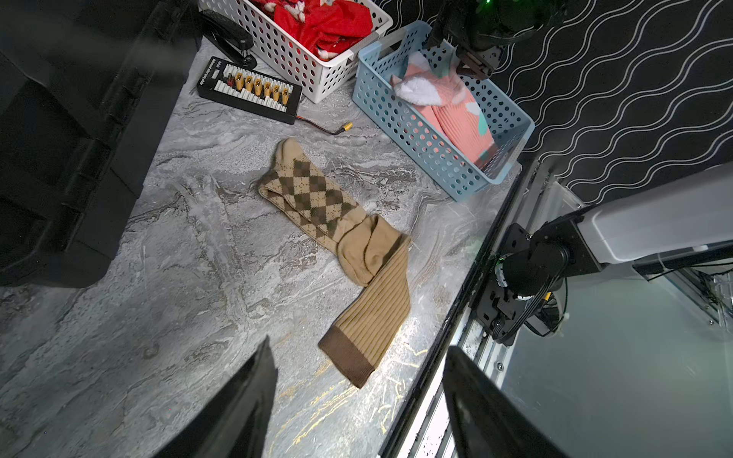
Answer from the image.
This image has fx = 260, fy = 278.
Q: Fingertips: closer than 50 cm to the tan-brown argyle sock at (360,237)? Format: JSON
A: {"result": true}
